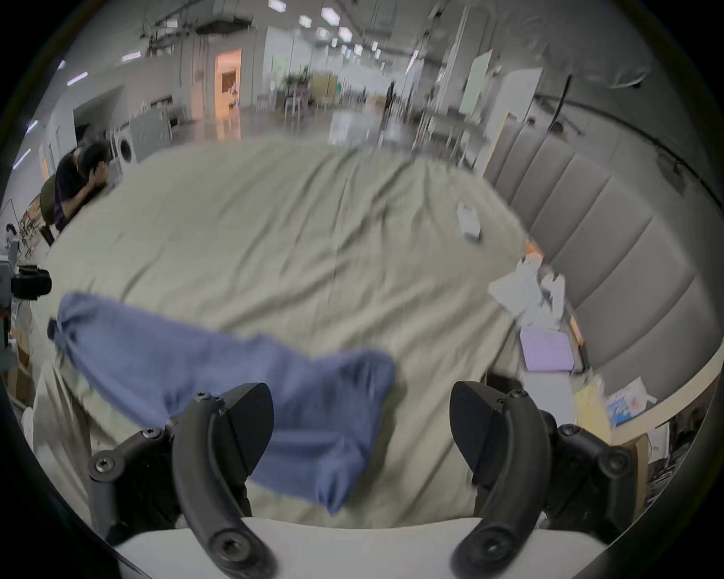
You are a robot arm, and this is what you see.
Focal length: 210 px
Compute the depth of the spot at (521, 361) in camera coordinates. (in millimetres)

277 mm

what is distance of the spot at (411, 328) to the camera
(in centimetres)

29.1 cm

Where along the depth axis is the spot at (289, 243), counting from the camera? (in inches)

14.0 in

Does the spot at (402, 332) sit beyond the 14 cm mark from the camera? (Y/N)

Y

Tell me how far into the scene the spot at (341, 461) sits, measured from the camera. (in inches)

6.4 in

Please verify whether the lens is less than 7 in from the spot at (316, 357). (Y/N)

N

